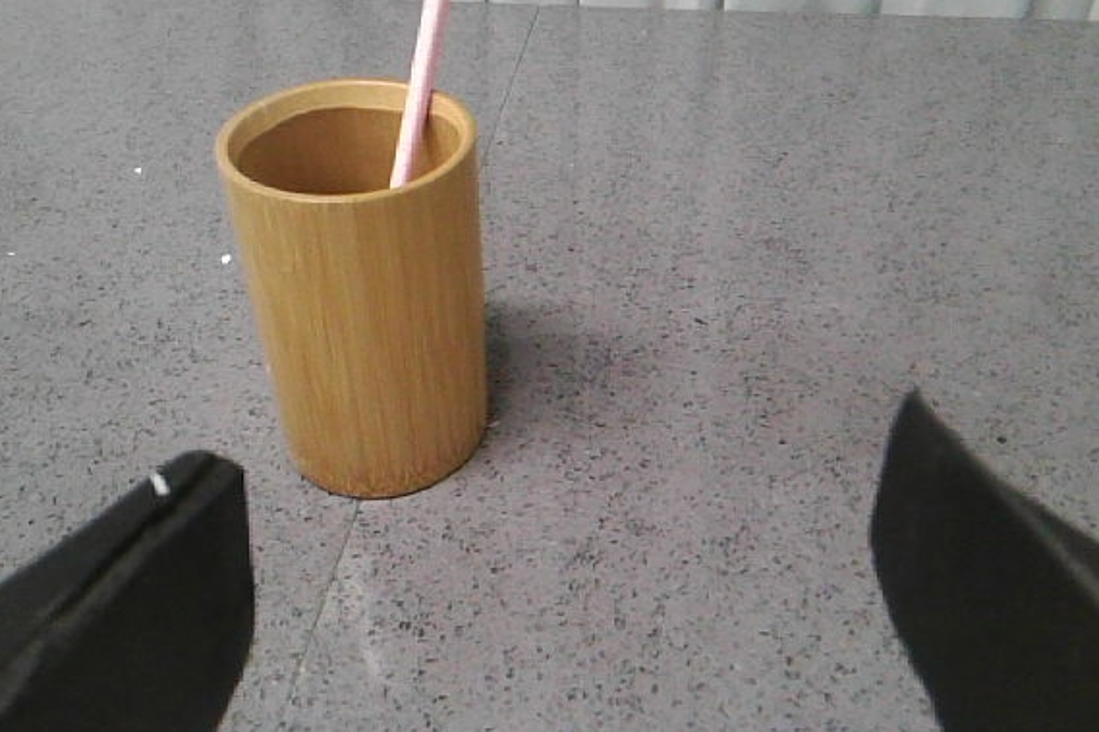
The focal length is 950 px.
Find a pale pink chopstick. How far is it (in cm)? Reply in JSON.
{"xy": [416, 118], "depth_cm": 31.7}
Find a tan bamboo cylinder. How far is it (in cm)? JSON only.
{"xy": [364, 273], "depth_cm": 28.8}
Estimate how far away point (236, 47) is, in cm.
67.4
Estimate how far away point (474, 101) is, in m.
0.60
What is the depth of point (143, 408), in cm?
38.9
